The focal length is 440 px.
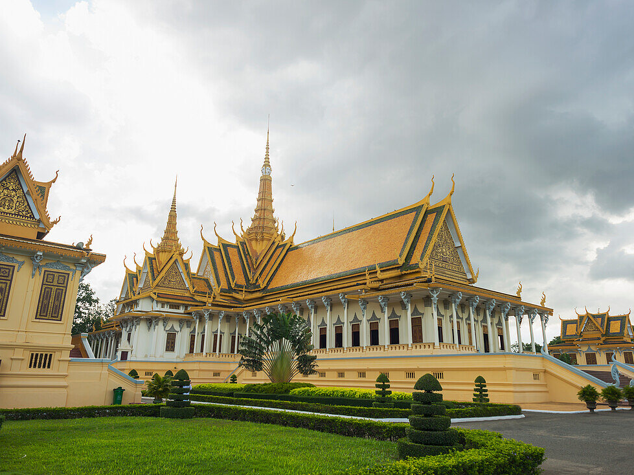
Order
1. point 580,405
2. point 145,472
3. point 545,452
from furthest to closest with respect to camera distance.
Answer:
1. point 580,405
2. point 545,452
3. point 145,472

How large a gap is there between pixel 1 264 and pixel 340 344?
1939 centimetres

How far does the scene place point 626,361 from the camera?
1696 inches

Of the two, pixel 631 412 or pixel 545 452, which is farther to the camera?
pixel 631 412

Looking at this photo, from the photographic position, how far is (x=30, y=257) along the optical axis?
48.2 ft

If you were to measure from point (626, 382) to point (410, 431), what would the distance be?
19.3m

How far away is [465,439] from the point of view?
698 centimetres

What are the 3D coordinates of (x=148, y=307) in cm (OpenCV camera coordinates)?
(-1322, 554, 3426)

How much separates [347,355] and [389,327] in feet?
12.6

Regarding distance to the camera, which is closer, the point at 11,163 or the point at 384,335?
the point at 11,163

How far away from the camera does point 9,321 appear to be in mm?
13988

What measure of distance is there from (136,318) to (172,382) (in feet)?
66.6

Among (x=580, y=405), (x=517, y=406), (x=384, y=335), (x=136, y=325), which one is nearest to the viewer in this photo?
(x=517, y=406)

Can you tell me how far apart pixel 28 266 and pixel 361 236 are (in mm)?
21331

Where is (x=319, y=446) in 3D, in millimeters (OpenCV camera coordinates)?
(49, 3854, 8053)

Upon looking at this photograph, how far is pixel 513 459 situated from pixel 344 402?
8932 mm

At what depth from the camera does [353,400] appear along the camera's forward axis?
45.5 feet

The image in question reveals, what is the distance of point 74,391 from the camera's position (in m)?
15.0

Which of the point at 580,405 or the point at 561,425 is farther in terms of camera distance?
the point at 580,405

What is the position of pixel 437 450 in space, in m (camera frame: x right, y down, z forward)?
(1.74, 3.07, 6.30)

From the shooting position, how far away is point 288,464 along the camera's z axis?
6368 mm

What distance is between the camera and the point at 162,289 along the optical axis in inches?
1370

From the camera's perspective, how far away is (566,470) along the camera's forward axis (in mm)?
6273
